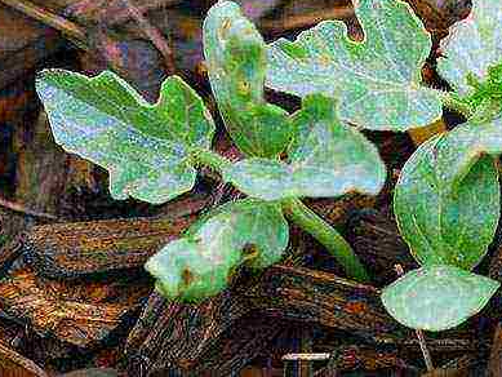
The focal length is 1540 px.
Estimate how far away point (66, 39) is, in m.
0.542
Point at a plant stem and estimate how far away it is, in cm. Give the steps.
Location: (327, 238)
Edge pixels: (287, 199), (368, 279)
Apparent size = sqrt((368 - 287)^2 + (279 - 199)^2) = 114 px
Physical size ≈ 3.1 cm
Distance from the camera = focal length * physical size / apparent size = 1540 * 3.1 / 114 = 41.9 cm
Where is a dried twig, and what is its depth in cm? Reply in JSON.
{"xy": [152, 36], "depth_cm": 53.4}
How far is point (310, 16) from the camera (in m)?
0.536
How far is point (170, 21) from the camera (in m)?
0.547
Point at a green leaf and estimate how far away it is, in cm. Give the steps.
Location: (128, 131)
Edge pixels: (36, 88), (195, 169)
Apparent size = sqrt((195 - 36)^2 + (169 - 88)^2) = 178 px
Physical size ≈ 4.7 cm
Distance from the camera = focal length * physical size / apparent size = 1540 * 4.7 / 178 = 40.7 cm
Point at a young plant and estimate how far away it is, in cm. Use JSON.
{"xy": [448, 158], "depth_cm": 40.2}
